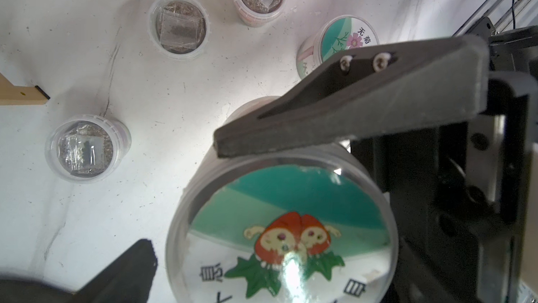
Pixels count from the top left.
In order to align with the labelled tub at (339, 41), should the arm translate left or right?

The lateral correction needed for the labelled tub at (339, 41) is to the right.

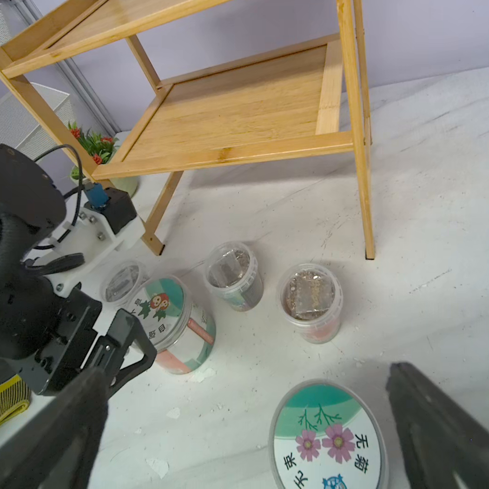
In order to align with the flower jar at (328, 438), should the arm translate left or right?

The lateral correction needed for the flower jar at (328, 438) is to the right.

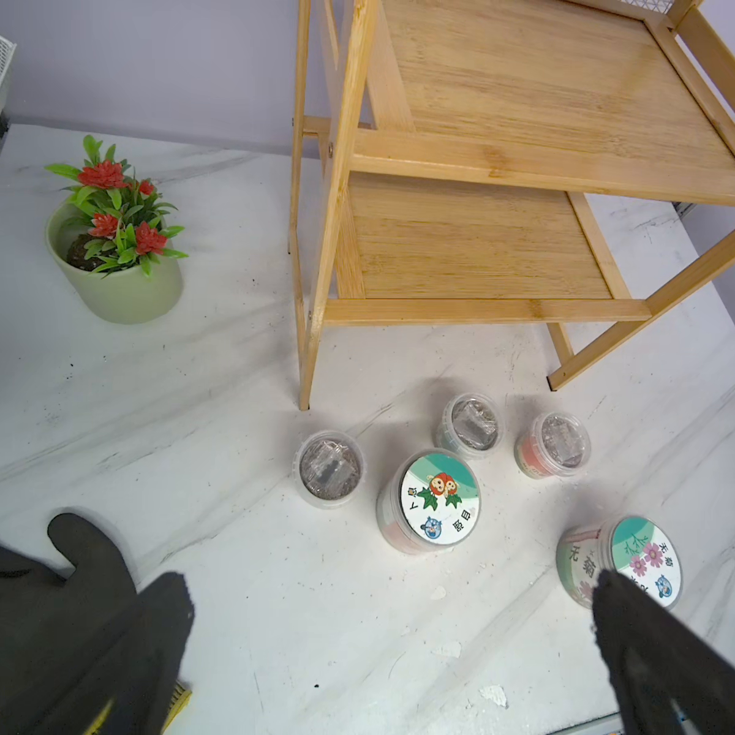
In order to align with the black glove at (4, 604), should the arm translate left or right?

The lateral correction needed for the black glove at (4, 604) is to the left.

